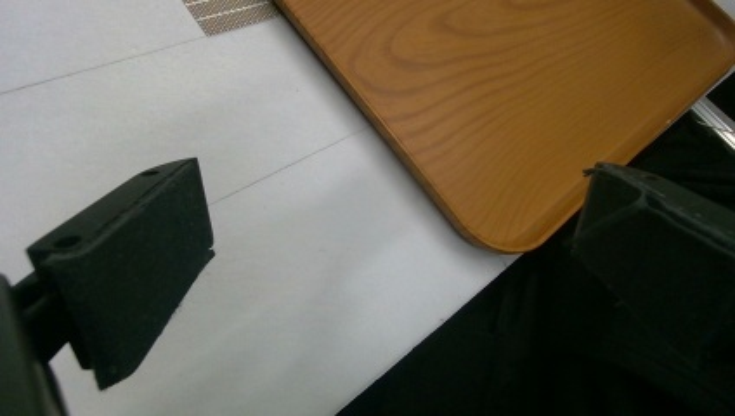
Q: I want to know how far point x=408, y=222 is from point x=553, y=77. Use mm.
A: It comes to 166 millimetres.
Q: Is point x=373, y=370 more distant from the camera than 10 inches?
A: no
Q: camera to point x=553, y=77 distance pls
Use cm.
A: 26.6 centimetres, roughly.
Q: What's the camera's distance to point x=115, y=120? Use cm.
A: Looks like 17.6 centimetres.
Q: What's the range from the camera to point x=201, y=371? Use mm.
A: Looks like 145 millimetres.
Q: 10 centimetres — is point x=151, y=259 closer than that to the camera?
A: yes
